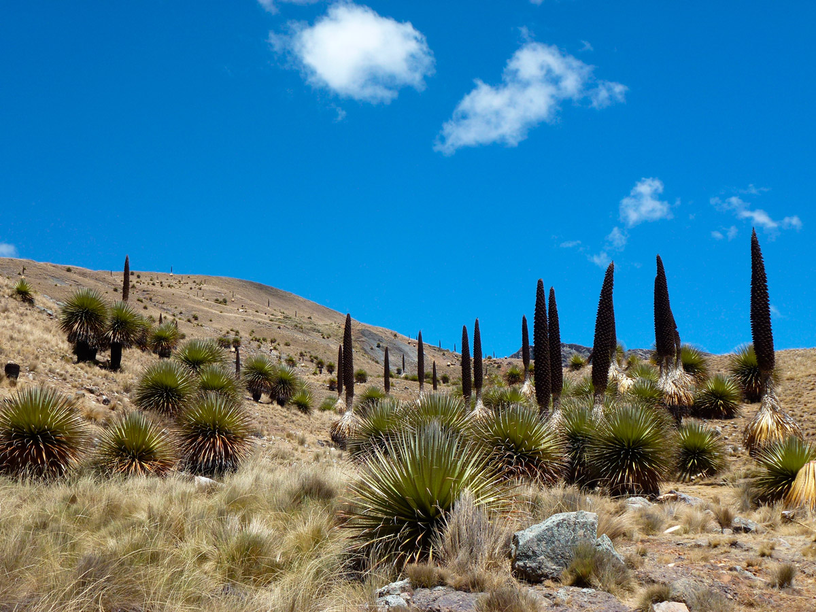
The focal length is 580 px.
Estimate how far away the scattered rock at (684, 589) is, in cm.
598.8
